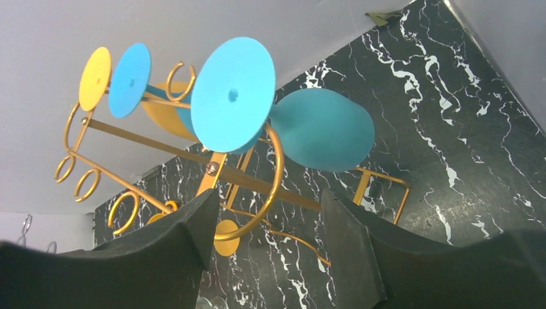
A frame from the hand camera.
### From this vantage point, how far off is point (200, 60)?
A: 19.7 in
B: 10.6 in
A

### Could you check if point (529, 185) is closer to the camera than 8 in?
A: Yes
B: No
B

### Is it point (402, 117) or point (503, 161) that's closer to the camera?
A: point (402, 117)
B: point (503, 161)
B

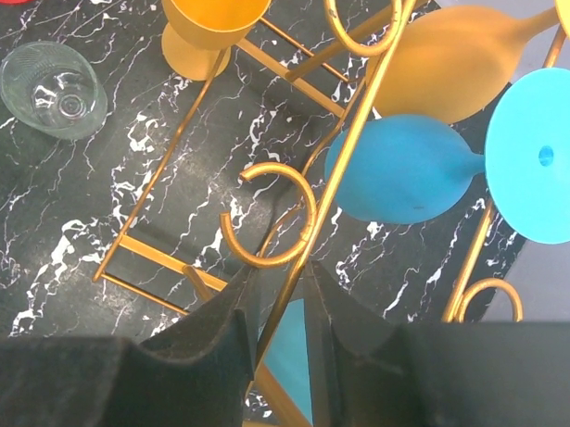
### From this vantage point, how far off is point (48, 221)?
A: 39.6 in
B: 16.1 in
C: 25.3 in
B

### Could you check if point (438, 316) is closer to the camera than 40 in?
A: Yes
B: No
A

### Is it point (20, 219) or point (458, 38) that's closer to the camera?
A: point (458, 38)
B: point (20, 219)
A

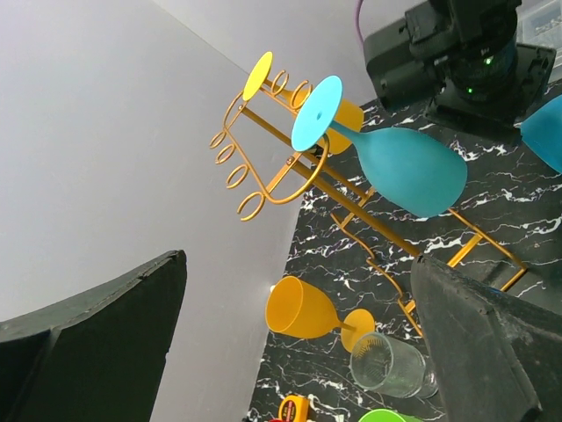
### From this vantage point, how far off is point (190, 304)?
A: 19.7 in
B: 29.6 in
B

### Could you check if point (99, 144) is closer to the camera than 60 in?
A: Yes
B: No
A

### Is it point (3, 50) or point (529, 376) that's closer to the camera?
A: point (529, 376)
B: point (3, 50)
A

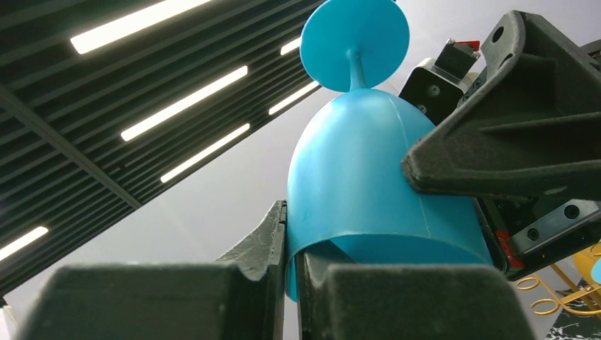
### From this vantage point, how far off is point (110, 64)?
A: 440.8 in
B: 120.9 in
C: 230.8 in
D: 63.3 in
D

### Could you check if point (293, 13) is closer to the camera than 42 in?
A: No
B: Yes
A

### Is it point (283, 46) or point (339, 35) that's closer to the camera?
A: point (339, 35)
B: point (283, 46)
A

